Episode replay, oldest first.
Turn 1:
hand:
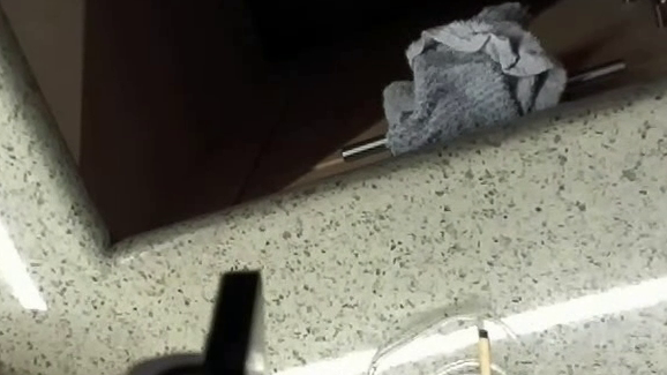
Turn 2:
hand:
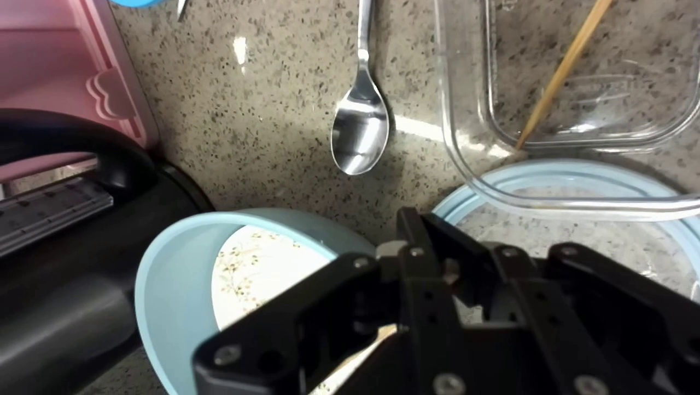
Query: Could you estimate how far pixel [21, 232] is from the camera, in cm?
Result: 24.3 centimetres
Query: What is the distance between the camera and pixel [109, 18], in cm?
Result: 32.0 centimetres
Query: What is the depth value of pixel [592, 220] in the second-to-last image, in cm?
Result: 52.2 centimetres
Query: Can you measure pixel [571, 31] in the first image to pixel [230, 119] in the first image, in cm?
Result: 40.9 centimetres
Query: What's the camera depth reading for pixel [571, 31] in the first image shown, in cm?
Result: 81.0 centimetres
